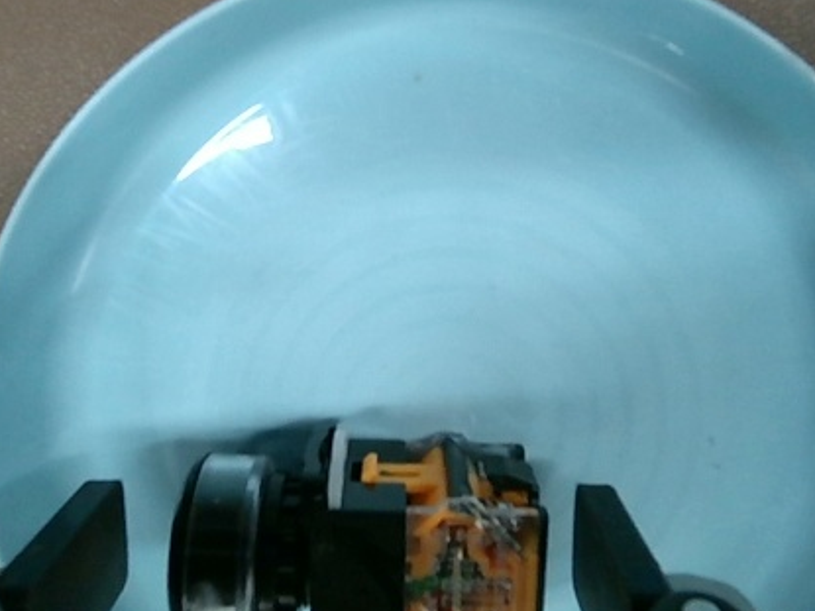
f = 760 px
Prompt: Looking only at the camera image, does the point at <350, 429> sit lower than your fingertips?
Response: no

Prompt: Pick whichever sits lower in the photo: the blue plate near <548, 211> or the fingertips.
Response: the fingertips

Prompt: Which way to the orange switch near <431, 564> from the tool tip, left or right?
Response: right

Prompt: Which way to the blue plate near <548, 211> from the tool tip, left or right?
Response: right

